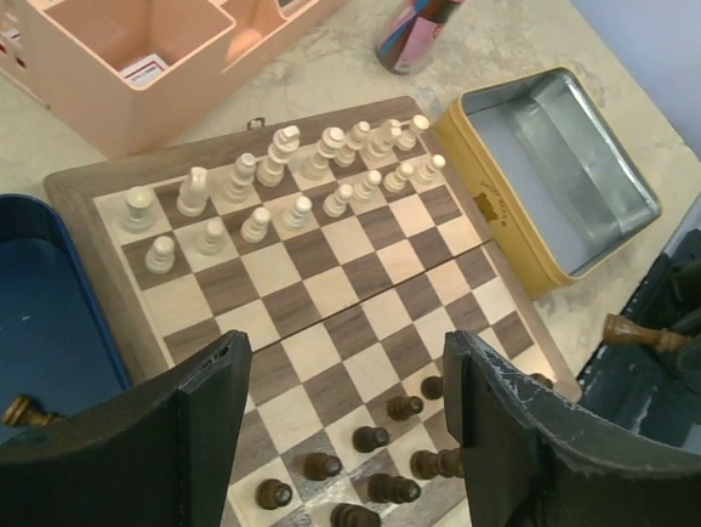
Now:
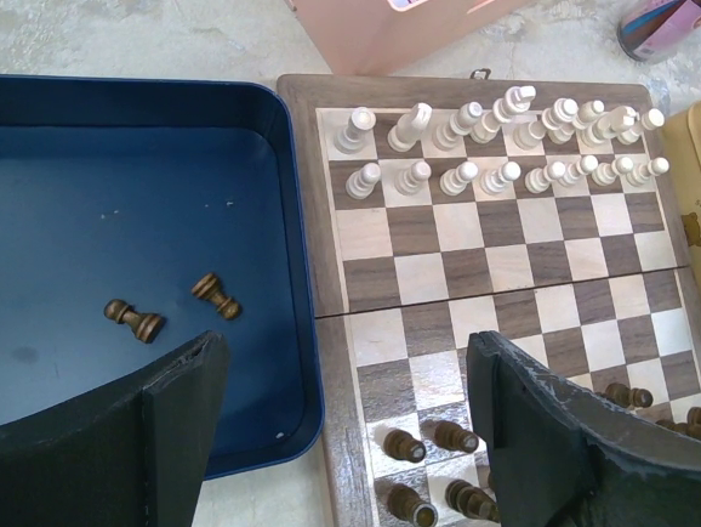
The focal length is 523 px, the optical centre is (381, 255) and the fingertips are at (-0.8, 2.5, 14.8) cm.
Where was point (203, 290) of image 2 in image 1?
[15, 416]
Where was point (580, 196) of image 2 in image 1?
[378, 207]
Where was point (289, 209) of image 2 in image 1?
[93, 304]
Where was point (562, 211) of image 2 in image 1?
[366, 226]
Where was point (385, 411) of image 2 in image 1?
[246, 466]
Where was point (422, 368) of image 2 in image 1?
[273, 412]
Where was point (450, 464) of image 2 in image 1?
[328, 493]
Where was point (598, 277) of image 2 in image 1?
[416, 274]
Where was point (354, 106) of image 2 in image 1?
[130, 187]
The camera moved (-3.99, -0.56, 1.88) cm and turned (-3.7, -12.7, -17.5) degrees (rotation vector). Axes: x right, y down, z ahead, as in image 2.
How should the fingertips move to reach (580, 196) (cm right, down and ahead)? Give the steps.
Same point in image 1: (378, 207)
Lens distortion: small
Corrected for the turn = (378, 207) rotated by (3.7, 12.7, 17.5) degrees = (515, 191)
Shift in x = 515 - 580 = -65 px
Pixels from centre = 515 - 381 = 134 px
Depth = (focal length × move right - pixels from centre × move ahead) / shift = (523 × (-3.99) - 134 × 1.88) / (-65) = (-2086.77 - 251.92) / (-65) = -2338.69 / (-65) = 36.0 cm
Right of the camera = (x - centre x) × depth / focal length = (580 - 381) × 36.0 / 523 = 13.7 cm
Down from the camera = (y - centre y) × depth / focal length = (196 - 255) × 36.0 / 523 = -4.1 cm
From the fingertips = (right, down, depth) - fingertips = (13.7, -4.1, 36.0) - (-0.8, 2.5, 14.8) = (14.5, -6.6, 21.2) cm
Would the fingertips close on that exact spot? no
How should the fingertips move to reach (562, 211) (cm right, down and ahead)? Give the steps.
Same point in image 1: (366, 226)
Lens distortion: small
Corrected for the turn = (366, 226) rotated by (3.7, 12.7, 17.5) degrees = (497, 206)
Shift in x = 497 - 562 = -65 px
Pixels from centre = 497 - 381 = 116 px
Depth = (focal length × move right - pixels from centre × move ahead) / shift = (523 × (-3.99) - 116 × 1.88) / (-65) = (-2086.77 - 218.08) / (-65) = -2304.85 / (-65) = 35.5 cm
Right of the camera = (x - centre x) × depth / focal length = (562 - 381) × 35.5 / 523 = 12.3 cm
Down from the camera = (y - centre y) × depth / focal length = (211 - 255) × 35.5 / 523 = -3.0 cm
From the fingertips = (right, down, depth) - fingertips = (12.3, -3.0, 35.5) - (-0.8, 2.5, 14.8) = (13.1, -5.5, 20.7) cm
Would the fingertips close on that exact spot? no
